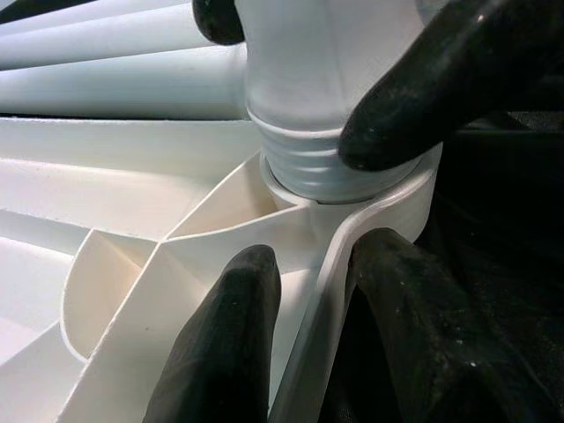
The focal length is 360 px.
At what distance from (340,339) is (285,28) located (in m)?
0.083

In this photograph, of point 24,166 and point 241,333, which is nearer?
point 241,333

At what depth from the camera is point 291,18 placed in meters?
0.071

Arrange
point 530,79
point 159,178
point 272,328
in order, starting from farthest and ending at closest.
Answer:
point 159,178 > point 272,328 > point 530,79

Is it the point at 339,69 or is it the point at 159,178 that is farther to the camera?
the point at 159,178

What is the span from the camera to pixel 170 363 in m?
0.060

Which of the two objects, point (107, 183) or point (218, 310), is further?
point (107, 183)

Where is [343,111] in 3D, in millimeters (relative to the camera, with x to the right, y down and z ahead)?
(14, -24, 85)

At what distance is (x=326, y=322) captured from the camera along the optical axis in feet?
0.304

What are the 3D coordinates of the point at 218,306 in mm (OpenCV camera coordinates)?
(-13, 17, 66)

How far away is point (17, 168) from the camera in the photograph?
0.819ft

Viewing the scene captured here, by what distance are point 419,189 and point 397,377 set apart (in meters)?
0.058

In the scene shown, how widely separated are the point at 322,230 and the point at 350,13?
6.5 cm

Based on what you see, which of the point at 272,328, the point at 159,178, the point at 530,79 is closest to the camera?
the point at 530,79

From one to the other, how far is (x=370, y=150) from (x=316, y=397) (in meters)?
0.063

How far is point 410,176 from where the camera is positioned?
0.346 feet

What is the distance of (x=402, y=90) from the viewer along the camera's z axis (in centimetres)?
6.2

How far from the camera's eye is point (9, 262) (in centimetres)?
20.4

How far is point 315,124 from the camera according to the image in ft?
0.290

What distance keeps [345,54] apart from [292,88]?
0.054 ft

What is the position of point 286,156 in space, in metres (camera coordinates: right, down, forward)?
(0.000, -0.016, 0.100)

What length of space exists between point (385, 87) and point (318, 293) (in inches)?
1.99

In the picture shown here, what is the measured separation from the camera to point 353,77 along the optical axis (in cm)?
7.7
